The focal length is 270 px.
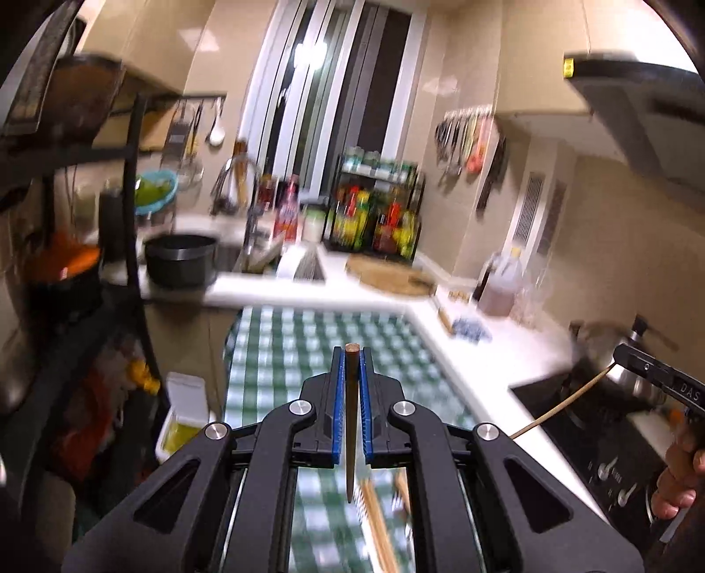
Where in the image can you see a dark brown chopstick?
[350,441]

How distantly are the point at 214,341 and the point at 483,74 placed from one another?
135.0cm

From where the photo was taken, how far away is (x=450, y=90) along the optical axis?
944 millimetres

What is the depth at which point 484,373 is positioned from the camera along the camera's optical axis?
563mm

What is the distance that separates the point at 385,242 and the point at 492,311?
21.41 inches

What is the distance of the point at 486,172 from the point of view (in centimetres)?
80.2

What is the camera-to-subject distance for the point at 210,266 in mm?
646

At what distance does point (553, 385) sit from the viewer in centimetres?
52.8

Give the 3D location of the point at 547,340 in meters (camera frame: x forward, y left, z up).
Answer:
(0.778, -0.698, -0.195)

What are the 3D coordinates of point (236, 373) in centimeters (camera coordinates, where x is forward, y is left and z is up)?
(48.7, 23.4, -17.5)

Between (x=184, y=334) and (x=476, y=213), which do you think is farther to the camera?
(x=476, y=213)

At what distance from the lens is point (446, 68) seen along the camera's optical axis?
95.1 cm

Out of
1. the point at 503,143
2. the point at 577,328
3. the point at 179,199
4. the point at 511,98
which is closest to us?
the point at 577,328

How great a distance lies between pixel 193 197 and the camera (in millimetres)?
1024

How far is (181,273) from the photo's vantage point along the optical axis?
56.5cm

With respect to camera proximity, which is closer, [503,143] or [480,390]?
[480,390]

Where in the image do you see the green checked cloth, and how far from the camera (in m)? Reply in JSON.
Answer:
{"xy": [287, 353], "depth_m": 0.585}

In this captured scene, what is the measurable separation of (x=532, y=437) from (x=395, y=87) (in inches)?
58.28

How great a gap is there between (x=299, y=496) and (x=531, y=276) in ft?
3.02

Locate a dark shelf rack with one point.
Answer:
(101, 334)
